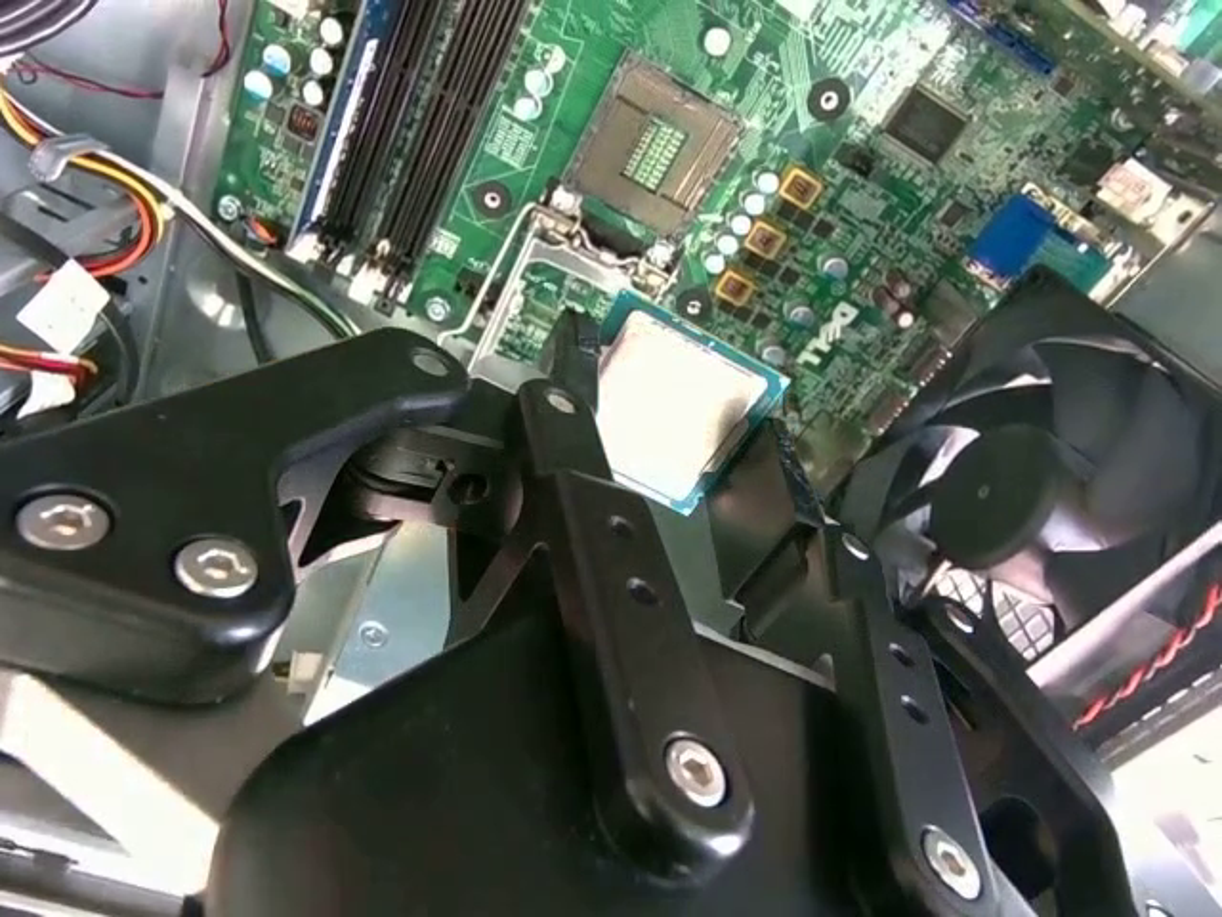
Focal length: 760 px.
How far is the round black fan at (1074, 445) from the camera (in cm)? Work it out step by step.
Real size ~ 6.1 cm
Opposite edges: (967, 569), (1154, 355)
Size in pixels = sqrt((1154 - 967)**2 + (569 - 355)**2) = 284 px
Depth = focal length * real size / size in pixels = 760 * 6.1 / 284 = 16.3 cm
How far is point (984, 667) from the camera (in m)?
0.107
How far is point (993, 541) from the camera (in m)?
0.173
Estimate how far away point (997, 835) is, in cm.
9.5
